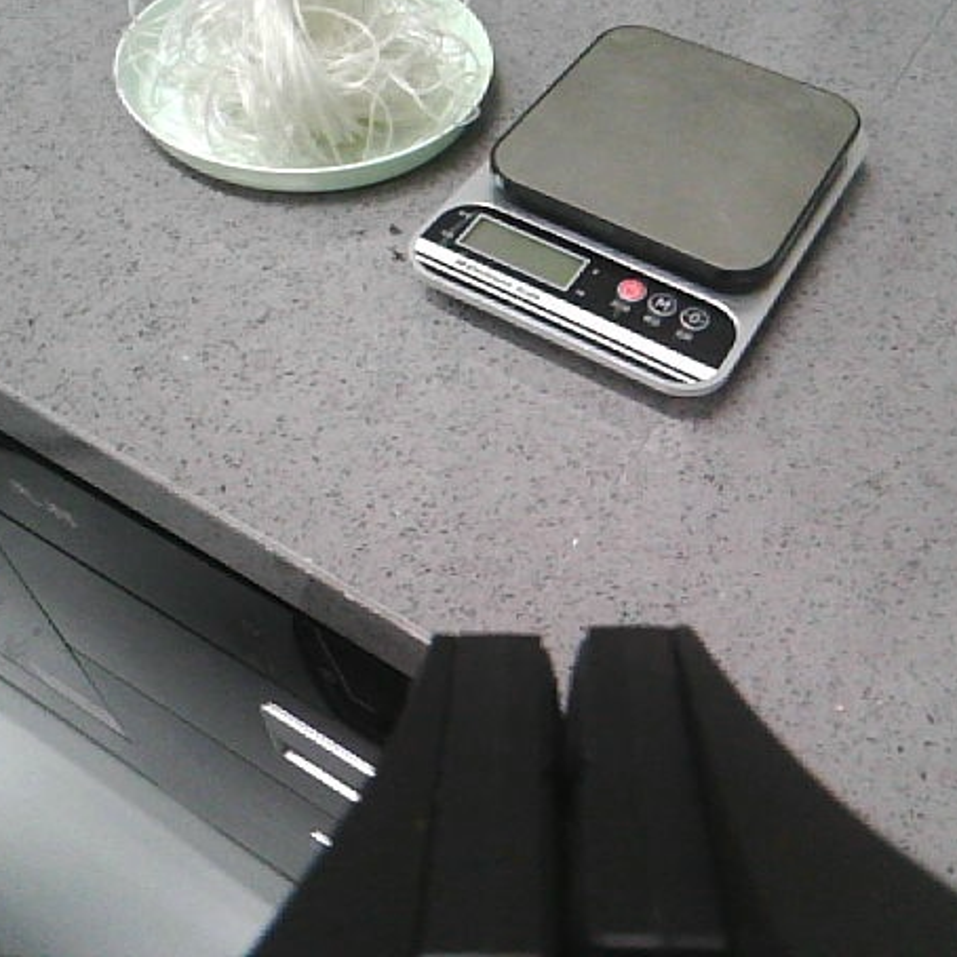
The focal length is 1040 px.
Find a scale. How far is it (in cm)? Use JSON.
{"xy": [637, 224], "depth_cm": 43.7}
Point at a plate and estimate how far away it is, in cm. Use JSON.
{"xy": [159, 119], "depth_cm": 49.2}
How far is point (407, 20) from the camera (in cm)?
50.6
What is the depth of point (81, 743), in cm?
113.2
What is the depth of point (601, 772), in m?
0.09
